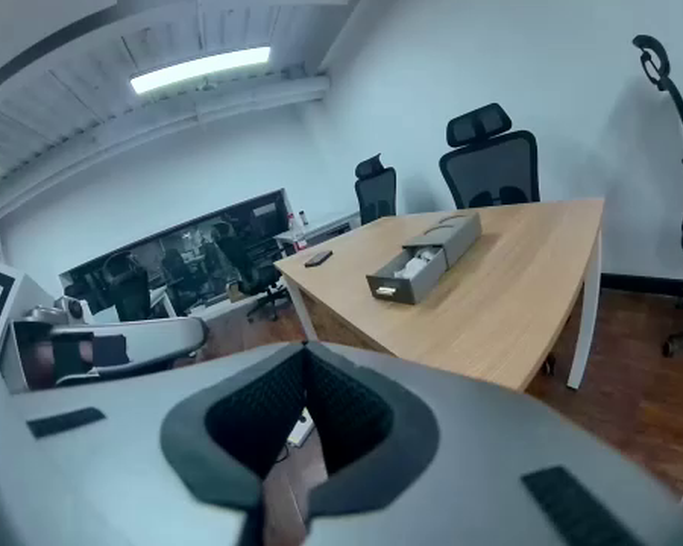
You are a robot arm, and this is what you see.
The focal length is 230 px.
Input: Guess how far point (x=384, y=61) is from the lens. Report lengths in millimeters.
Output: Around 1545 mm.
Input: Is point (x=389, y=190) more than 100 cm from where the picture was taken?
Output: Yes.
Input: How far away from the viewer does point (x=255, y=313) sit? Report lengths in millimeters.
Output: Around 2636 mm.
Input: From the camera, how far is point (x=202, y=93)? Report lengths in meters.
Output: Around 2.034 m.
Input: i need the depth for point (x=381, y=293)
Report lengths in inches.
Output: Around 19.2 in.
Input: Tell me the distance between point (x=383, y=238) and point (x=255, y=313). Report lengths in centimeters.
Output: Around 212.7 cm.
